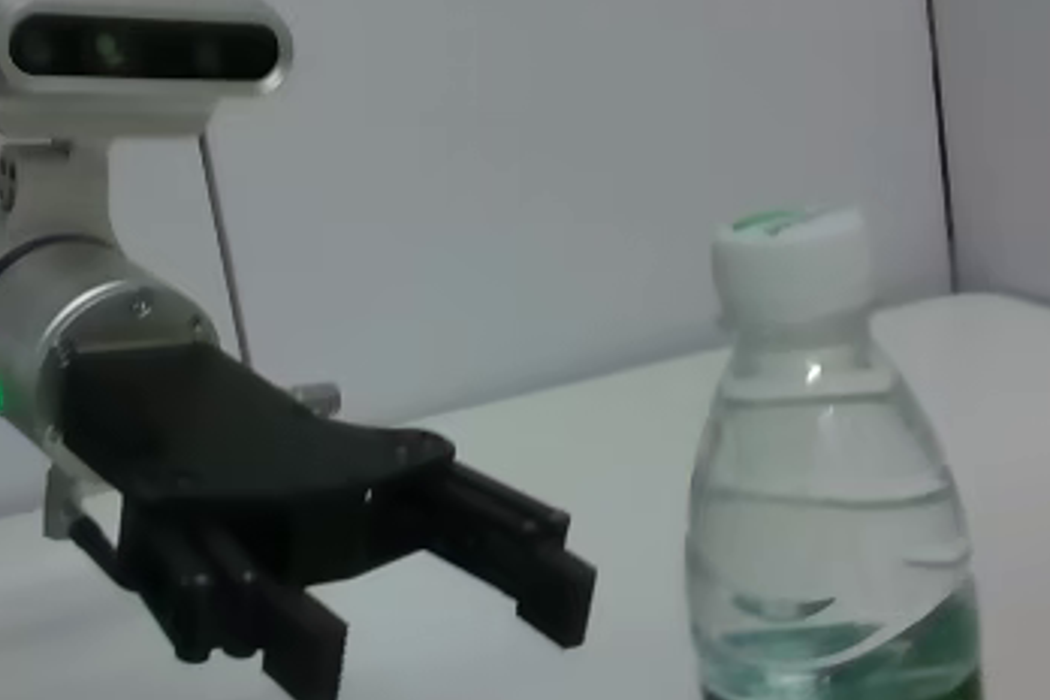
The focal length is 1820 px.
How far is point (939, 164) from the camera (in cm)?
101.5
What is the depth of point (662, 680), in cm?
59.9
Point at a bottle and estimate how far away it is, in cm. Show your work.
Location: (831, 601)
Opposite edges: (699, 652), (977, 614)
Size in the image = sqrt((977 - 699)**2 + (652 - 614)**2) = 281 px
True size ~ 5.7 cm
Depth = focal length * true size / size in the image = 1820 * 5.7 / 281 = 36.9 cm
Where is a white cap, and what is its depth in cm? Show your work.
Location: (792, 270)
Opposite edges: (717, 275), (870, 261)
Size in the image = sqrt((870 - 717)**2 + (275 - 261)**2) = 154 px
True size ~ 3.0 cm
Depth = focal length * true size / size in the image = 1820 * 3.0 / 154 = 35.5 cm
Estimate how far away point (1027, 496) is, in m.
0.706
